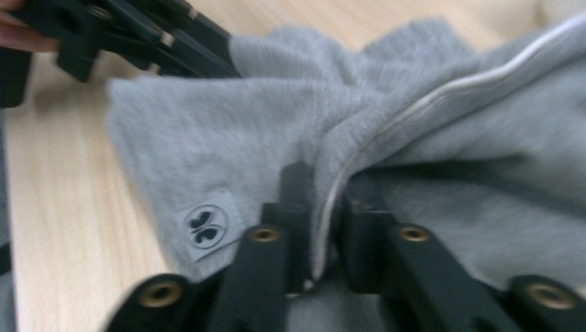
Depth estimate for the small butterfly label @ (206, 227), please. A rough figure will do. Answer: Somewhere near 14 cm.
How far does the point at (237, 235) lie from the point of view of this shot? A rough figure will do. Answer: 13 cm, roughly.
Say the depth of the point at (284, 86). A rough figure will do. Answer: It's roughly 15 cm from the lens.
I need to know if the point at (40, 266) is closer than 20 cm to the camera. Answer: yep
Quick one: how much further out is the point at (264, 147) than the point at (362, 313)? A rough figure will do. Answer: I'd say 6 cm.
